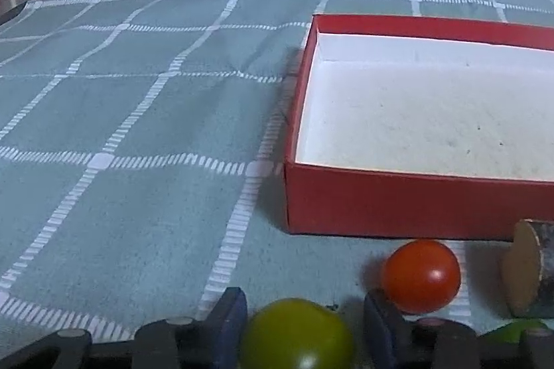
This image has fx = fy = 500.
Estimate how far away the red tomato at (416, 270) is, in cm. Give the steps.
True size ≈ 2.6 cm
Edges: (398, 248), (445, 307)
Size in pixels = sqrt((445 - 398)^2 + (307 - 248)^2) = 75 px
Depth = focal length * true size / size in pixels = 500 * 2.6 / 75 = 17.3 cm
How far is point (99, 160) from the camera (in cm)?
24.8
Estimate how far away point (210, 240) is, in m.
0.20
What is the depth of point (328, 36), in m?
0.33
